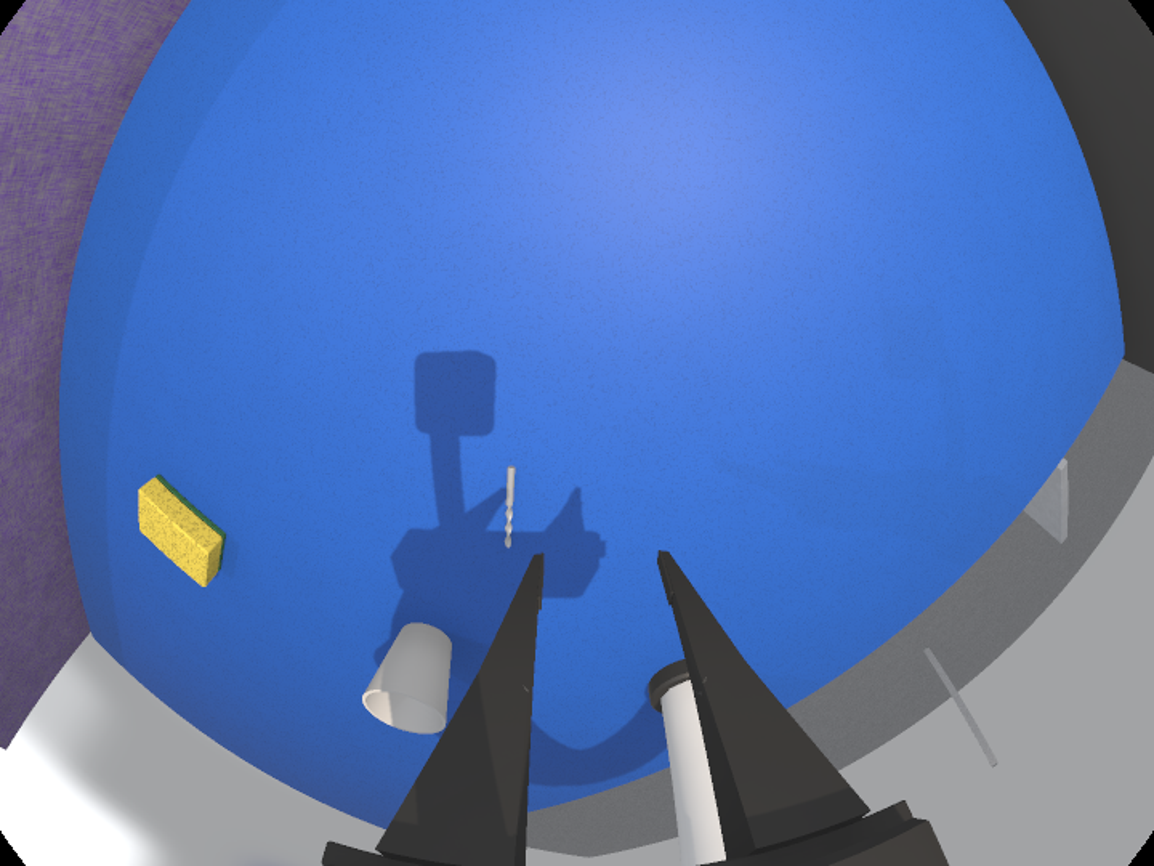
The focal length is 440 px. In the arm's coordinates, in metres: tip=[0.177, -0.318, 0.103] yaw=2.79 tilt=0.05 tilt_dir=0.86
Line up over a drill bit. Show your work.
Drill bit: at (510, 502)
Going straight down, the gripper lands at: (590, 413)
Gap right in the picture ≈ -0.053 m
Gap up in the picture ≈ -0.062 m
Picture right, in the arm's axes = (cos(yaw), sin(yaw)) = (cos(2.79), sin(2.79)) = (-0.939, 0.344)
Picture up, in the arm's axes = (-sin(yaw), cos(yaw)) = (-0.344, -0.939)
Move = gap right · picture right + gap up · picture up = -0.053 · (-0.939, 0.344) + (-0.062) · (-0.344, -0.939) = (0.071, 0.040) m
Goal = tip + move = (0.177, -0.318) + (0.071, 0.040) = (0.248, -0.278) m
Length of the move = √(0.071² + 0.040²) = 0.081 m
Lined up before the move (within 0.02 m)? 0.081 ≥ 0.02, so no
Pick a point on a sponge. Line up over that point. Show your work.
Sponge: at (180, 530)
Going straight down, the gripper lands at: (590, 413)
Gap right in the picture ≈ -0.371 m
Gap up in the picture ≈ -0.092 m
Picture right, in the arm's axes = (cos(yaw), sin(yaw)) = (cos(2.79), sin(2.79)) = (-0.939, 0.344)
Picture up, in the arm's axes = (-sin(yaw), cos(yaw)) = (-0.344, -0.939)
Move = gap right · picture right + gap up · picture up = -0.371 · (-0.939, 0.344) + (-0.092) · (-0.344, -0.939) = (0.380, -0.041) m
Goal = tip + move = (0.177, -0.318) + (0.380, -0.041) = (0.557, -0.359) m
Length of the move = √(0.380² + (-0.041)²) = 0.382 m
Lined up before the move (within 0.02 m)? 0.382 ≥ 0.02, so no
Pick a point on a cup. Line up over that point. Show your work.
Cup: at (414, 677)
Going straight down, the gripper lands at: (590, 413)
Gap right in the picture ≈ -0.136 m
Gap up in the picture ≈ -0.193 m
Picture right, in the arm's axes = (cos(yaw), sin(yaw)) = (cos(2.79), sin(2.79)) = (-0.939, 0.344)
Picture up, in the arm's axes = (-sin(yaw), cos(yaw)) = (-0.344, -0.939)
Move = gap right · picture right + gap up · picture up = -0.136 · (-0.939, 0.344) + (-0.193) · (-0.344, -0.939) = (0.194, 0.134) m
Goal = tip + move = (0.177, -0.318) + (0.194, 0.134) = (0.371, -0.184) m
Length of the move = √(0.194² + 0.134²) = 0.236 m
Lined up before the move (within 0.02 m)? 0.236 ≥ 0.02, so no
